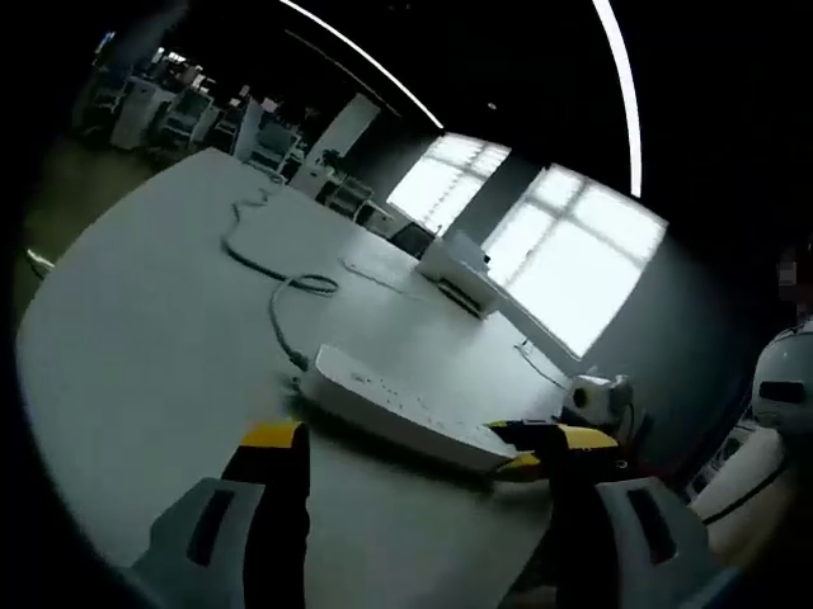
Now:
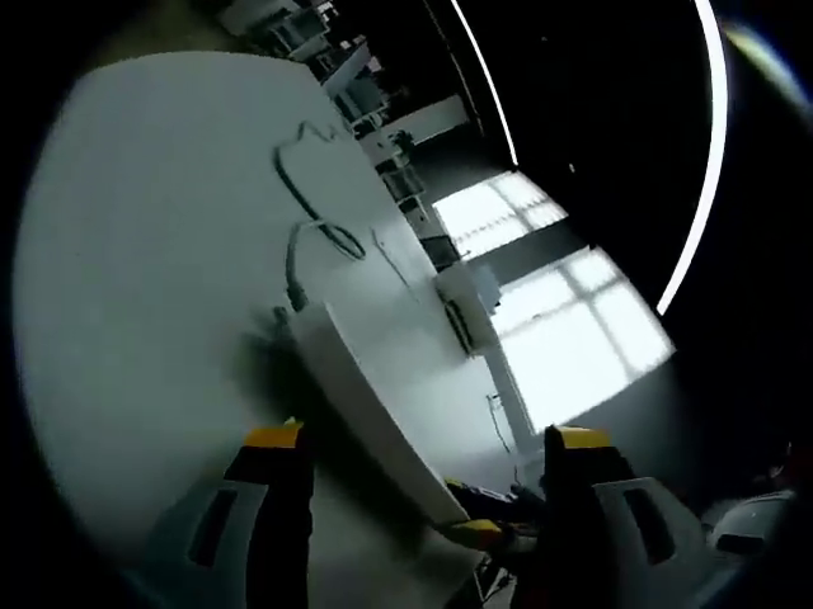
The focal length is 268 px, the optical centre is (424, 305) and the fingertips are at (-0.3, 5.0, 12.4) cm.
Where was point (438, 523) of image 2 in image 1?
[486, 470]
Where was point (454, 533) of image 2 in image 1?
[503, 475]
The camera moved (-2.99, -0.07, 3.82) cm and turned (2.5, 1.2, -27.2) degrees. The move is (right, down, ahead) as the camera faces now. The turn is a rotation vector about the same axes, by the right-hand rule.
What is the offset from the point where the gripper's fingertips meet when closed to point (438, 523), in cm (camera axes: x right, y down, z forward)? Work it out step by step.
Match in image 1: (486, 470)
Lens distortion: too large to triangulate
Depth by eye: about 17.4 cm
Right of the camera: about 1.3 cm
Down from the camera: about 18.9 cm
From the fingertips = (right, down, depth) - fingertips = (1.3, 18.9, 17.4) - (-0.3, 5.0, 12.4) = (1.6, 13.9, 5.0) cm
Between the fingers? no
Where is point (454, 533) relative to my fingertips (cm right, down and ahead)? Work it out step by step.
Match in image 1: (503, 475)
Lens distortion: too large to triangulate
Depth by eye: about 16.8 cm
Right of the camera: about 2.6 cm
Down from the camera: about 19.9 cm
From the fingertips = (right, down, depth) - fingertips = (2.6, 19.9, 16.8) - (-0.3, 5.0, 12.4) = (2.9, 14.9, 4.4) cm
Between the fingers? no
